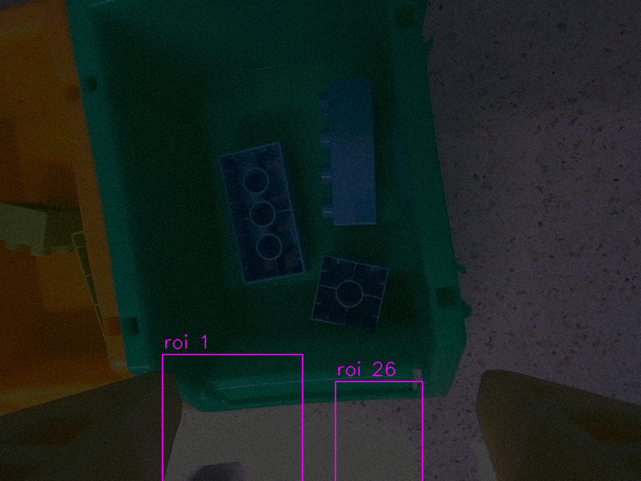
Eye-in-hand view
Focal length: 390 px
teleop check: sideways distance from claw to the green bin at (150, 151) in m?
Left by 0.072 meters.
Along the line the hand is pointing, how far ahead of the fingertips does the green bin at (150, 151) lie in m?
Around 0.091 meters.
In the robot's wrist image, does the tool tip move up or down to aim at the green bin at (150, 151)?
Up.
